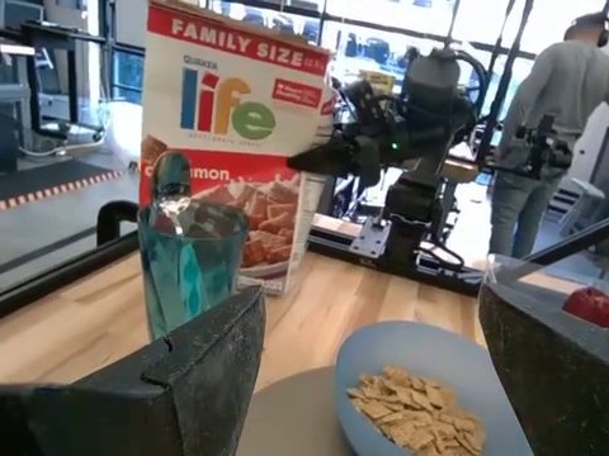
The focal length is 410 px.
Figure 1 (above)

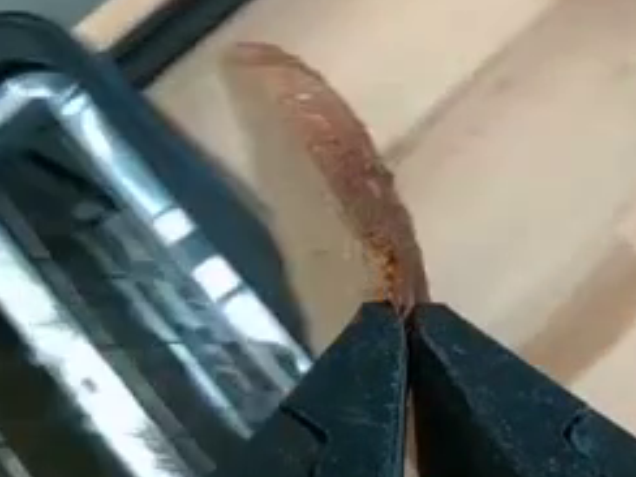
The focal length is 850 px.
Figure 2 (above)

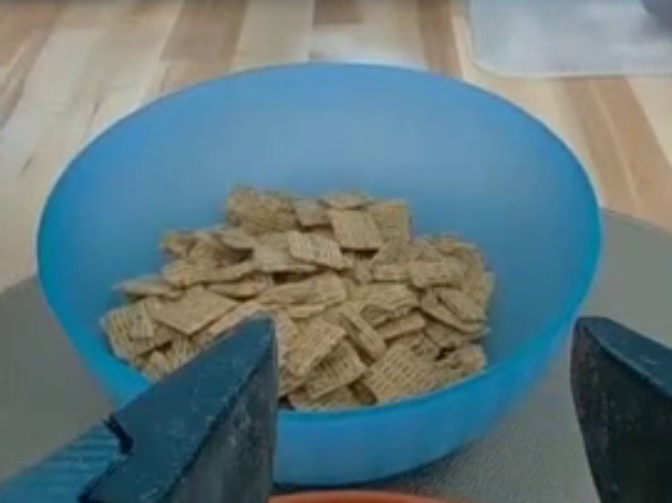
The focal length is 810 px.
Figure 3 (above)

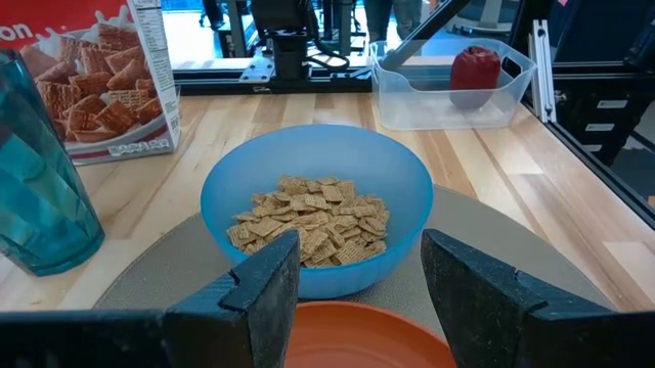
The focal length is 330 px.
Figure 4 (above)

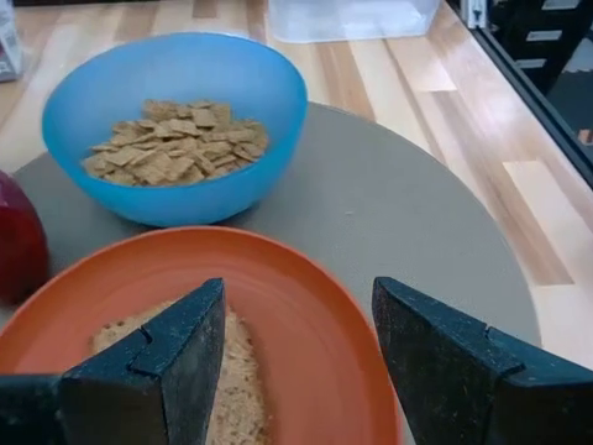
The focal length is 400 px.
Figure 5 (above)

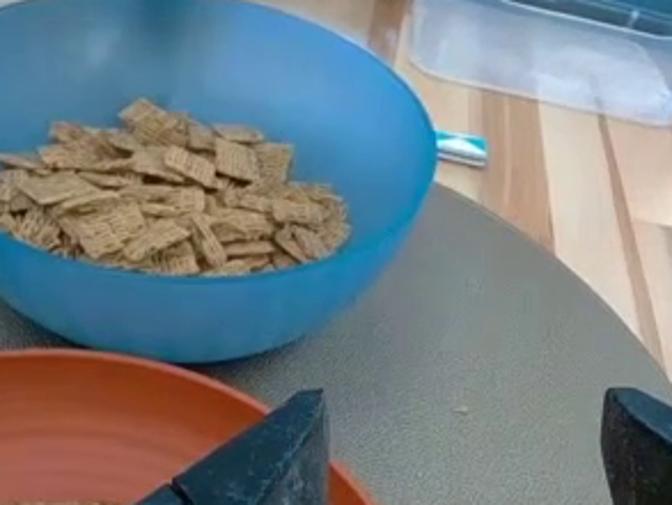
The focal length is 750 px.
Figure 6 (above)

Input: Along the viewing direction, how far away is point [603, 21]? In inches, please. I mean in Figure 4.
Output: ~91.8 inches
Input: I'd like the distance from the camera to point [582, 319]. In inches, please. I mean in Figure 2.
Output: ~14.8 inches
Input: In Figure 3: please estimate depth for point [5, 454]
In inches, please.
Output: ~10.4 inches
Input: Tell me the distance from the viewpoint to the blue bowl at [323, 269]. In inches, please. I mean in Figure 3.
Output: ~11.1 inches
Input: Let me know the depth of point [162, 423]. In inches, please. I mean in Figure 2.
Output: ~8.8 inches
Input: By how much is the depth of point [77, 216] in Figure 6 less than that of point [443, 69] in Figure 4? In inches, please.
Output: 11.0 inches
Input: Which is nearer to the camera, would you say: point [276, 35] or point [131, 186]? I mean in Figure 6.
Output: point [131, 186]
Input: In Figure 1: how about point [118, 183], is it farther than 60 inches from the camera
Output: yes
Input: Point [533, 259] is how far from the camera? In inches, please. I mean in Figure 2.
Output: ~14.9 inches
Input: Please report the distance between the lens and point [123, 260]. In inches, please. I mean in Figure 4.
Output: ~11.1 inches
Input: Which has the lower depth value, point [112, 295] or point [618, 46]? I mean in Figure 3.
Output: point [112, 295]
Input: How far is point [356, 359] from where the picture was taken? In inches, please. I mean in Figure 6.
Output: ~10.7 inches
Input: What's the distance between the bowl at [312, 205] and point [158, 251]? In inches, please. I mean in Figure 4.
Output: ~5.6 inches
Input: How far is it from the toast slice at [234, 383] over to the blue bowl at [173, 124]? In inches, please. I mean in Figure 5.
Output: ~7.6 inches
